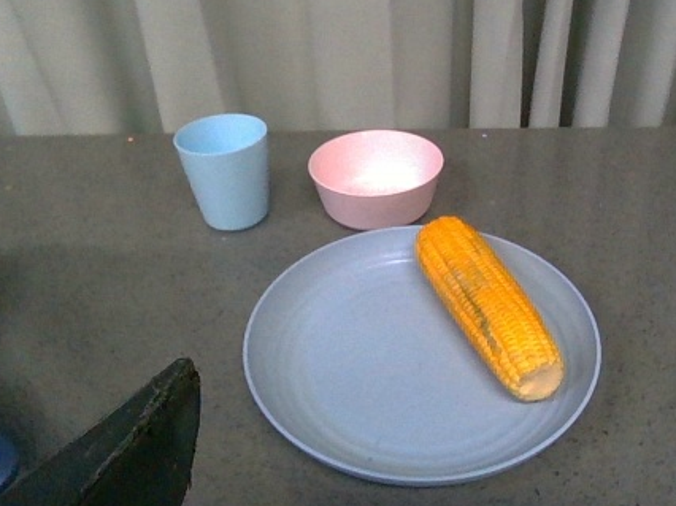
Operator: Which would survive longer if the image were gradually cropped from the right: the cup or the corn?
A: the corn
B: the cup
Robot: B
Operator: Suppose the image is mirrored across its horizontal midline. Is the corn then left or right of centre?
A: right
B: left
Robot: A
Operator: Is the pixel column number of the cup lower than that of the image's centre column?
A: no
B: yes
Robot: B
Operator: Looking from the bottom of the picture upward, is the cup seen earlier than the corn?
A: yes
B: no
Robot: B
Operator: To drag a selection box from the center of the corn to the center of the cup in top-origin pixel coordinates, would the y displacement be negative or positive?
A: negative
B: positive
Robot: A
